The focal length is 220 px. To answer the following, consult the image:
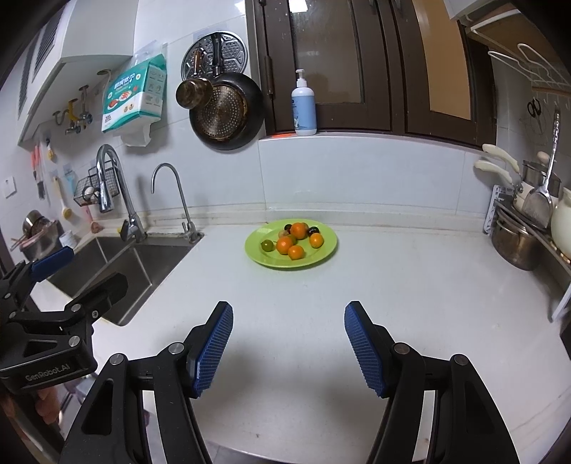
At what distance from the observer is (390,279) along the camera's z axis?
395mm

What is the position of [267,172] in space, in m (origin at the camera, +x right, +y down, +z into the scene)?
(-0.058, -0.201, 0.580)

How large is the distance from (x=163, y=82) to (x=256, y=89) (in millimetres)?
319

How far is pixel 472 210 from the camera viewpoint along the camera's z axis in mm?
495

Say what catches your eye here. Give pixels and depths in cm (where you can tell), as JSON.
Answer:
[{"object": "white counter", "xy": [286, 339], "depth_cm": 30.8}, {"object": "pot rack", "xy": [540, 236]}, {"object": "green plate", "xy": [323, 254], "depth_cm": 46.0}, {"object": "sink", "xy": [143, 264], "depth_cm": 53.7}]

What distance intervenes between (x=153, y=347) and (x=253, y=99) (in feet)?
1.866

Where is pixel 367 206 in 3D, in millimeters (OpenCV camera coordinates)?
(218, -108, 575)

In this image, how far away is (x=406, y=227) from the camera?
1.850 feet

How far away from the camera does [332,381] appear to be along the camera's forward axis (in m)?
0.242

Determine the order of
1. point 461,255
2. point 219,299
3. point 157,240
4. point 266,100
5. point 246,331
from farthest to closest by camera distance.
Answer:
point 157,240, point 266,100, point 461,255, point 219,299, point 246,331

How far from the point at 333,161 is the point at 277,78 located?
294 mm

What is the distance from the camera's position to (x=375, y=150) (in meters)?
0.491

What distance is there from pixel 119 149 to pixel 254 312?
0.814 metres

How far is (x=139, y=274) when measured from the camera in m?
0.493

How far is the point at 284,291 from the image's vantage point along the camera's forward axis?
40.1 centimetres

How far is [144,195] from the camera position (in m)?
0.701

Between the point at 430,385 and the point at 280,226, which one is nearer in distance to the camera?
the point at 430,385

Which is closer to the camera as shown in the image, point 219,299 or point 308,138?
point 219,299
